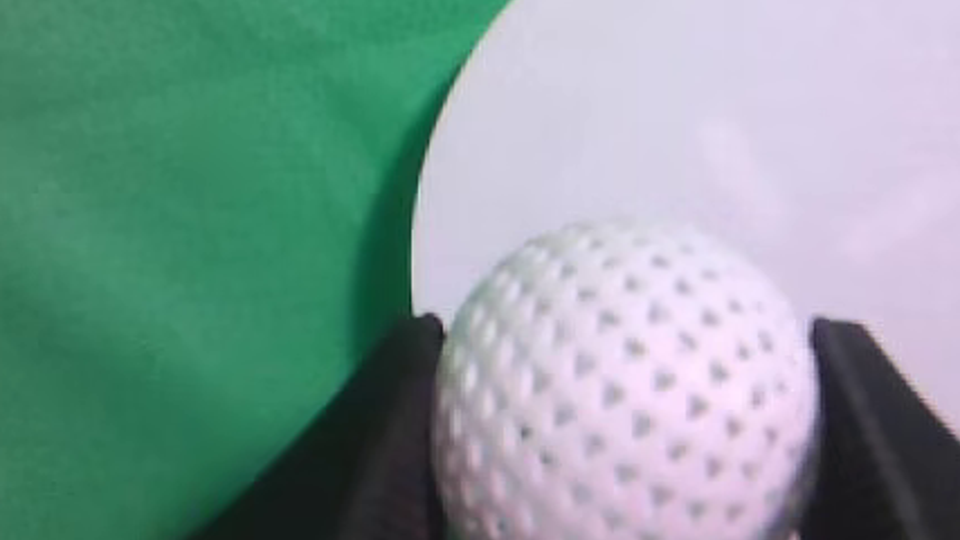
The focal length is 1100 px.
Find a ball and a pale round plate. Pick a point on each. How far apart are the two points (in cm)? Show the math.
Ball: at (626, 388), depth ≈ 9.2 cm
Pale round plate: at (855, 73), depth ≈ 16.6 cm
Difference in the image plane ≈ 4.6 cm
Depth difference = 16.6 - 9.2 = 7.4 cm
Total distance = sqrt(difference in the image plane^2 + depth difference^2) = sqrt(4.6^2 + 7.4^2) = 8.7 cm
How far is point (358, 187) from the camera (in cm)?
19.5
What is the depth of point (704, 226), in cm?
17.1
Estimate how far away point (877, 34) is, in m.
0.165
